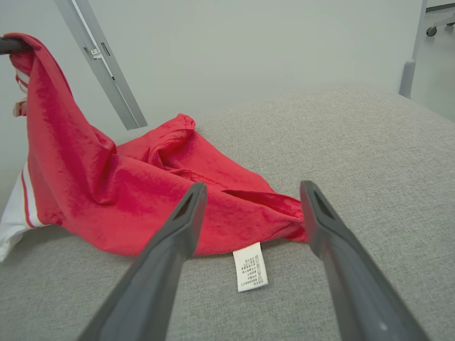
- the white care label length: 0.032 m
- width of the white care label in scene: 0.023 m
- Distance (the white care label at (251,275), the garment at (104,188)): 0.173 m
